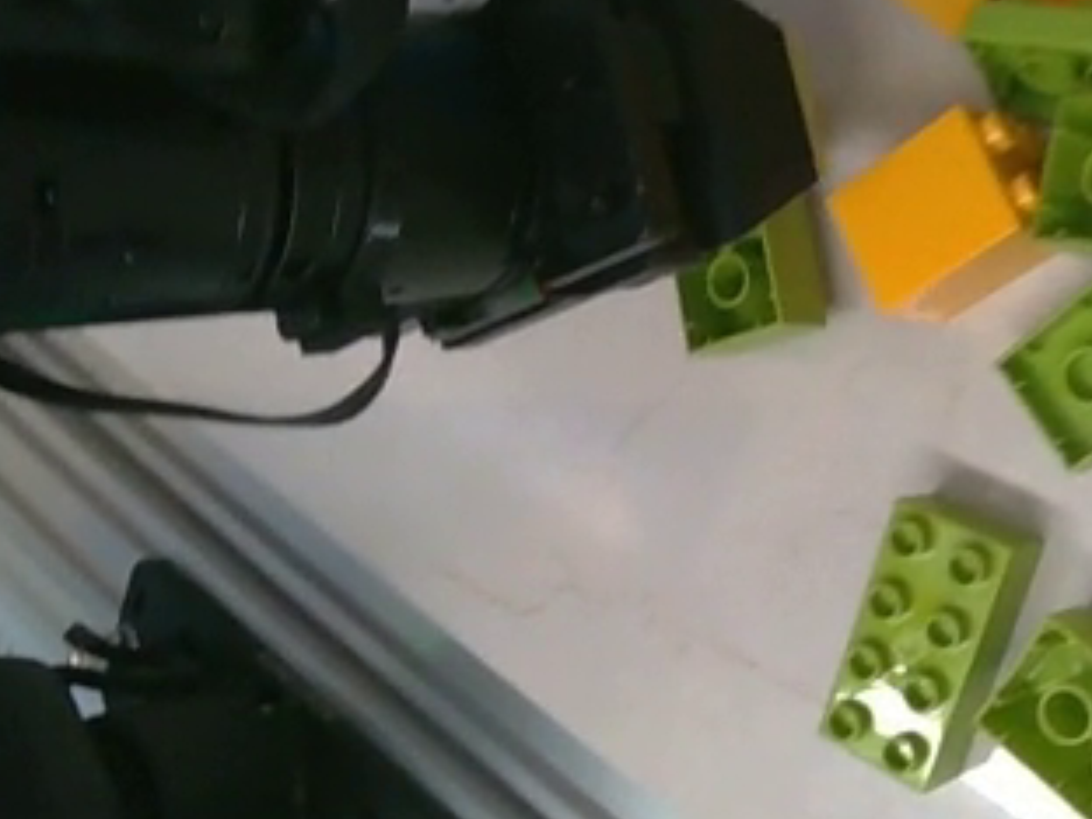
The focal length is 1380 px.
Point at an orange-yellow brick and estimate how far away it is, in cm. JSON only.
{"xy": [932, 218], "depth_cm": 30.2}
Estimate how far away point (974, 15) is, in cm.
29.5
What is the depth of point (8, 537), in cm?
59.9
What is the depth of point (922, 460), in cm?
34.1
